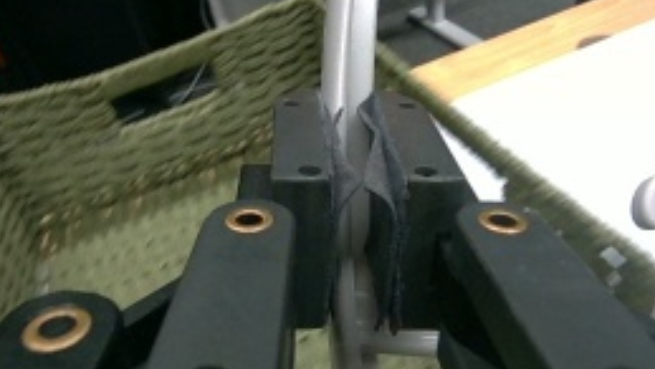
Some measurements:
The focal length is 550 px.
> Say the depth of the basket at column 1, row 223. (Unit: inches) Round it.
14 inches
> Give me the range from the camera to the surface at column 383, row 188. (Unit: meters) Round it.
0.09 meters
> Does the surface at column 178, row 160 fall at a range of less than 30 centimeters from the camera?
no
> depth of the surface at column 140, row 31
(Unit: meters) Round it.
1.60 meters
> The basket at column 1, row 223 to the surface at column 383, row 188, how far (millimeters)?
343 millimeters
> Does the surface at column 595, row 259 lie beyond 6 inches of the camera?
yes
